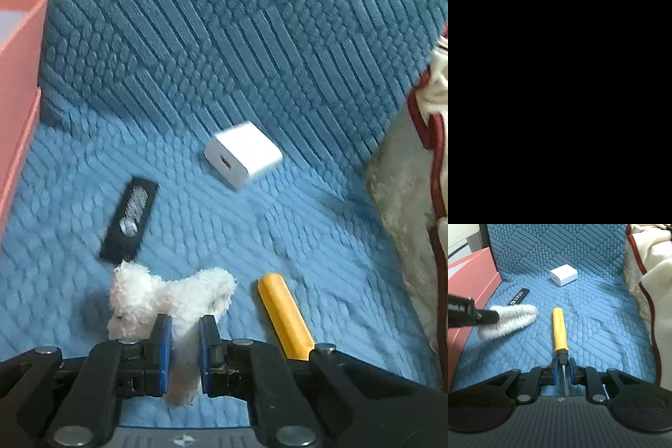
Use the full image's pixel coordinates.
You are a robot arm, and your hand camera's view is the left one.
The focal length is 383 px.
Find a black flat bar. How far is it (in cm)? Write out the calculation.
Location: (130, 218)
Edges: (112, 216), (145, 226)
Size in the image = √((145 − 112)² + (226 − 216)²) = 34 px
Actual size ≈ 2.4 cm
Depth = focal length × actual size ÷ size in the image = 383 × 2.4 ÷ 34 = 27.0 cm
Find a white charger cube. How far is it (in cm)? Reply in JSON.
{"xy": [243, 154], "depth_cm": 32.1}
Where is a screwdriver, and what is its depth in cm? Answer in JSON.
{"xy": [285, 316], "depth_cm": 23.7}
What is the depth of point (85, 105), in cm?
30.8
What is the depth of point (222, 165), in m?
0.332
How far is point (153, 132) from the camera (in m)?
0.335
